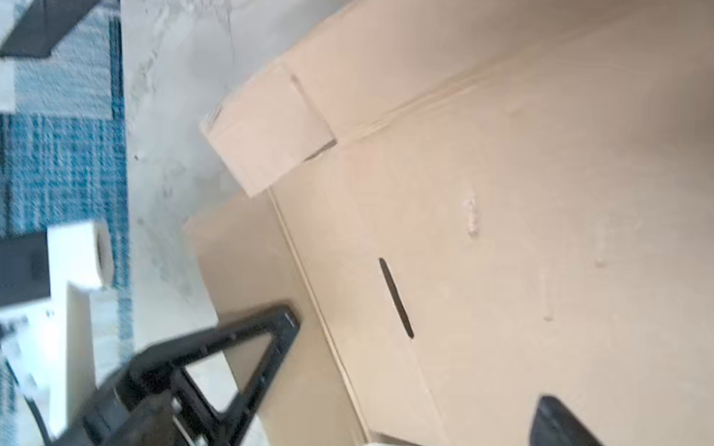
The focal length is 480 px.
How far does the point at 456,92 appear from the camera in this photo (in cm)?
19.6

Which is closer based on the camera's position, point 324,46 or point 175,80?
point 324,46

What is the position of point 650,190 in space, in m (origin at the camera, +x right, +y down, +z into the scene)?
(0.102, -0.012, 0.170)

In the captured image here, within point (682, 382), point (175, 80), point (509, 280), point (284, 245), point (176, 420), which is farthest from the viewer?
point (175, 80)

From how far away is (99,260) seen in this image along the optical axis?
0.240m

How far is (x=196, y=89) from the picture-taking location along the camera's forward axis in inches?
16.82

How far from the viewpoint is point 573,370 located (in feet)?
0.662

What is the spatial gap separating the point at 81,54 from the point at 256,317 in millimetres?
534

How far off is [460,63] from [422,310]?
0.117 metres

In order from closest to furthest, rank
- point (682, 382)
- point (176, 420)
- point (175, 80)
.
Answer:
point (682, 382), point (176, 420), point (175, 80)

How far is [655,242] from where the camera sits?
0.568ft

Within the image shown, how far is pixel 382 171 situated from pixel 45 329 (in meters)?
0.170

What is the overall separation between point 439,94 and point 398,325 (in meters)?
0.117

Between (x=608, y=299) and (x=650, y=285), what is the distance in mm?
16

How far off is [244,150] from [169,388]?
0.359 ft

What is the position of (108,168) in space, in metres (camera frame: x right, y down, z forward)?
(-0.331, -0.070, 0.632)

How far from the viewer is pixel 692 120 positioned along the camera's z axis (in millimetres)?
157

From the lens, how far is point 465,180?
0.211m

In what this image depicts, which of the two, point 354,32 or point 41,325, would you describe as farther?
point 41,325

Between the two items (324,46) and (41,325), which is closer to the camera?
(324,46)

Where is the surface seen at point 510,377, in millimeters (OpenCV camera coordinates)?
(66, 61, 221)

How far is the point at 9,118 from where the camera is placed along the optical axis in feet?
1.825

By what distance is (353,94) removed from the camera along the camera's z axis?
21.1 cm
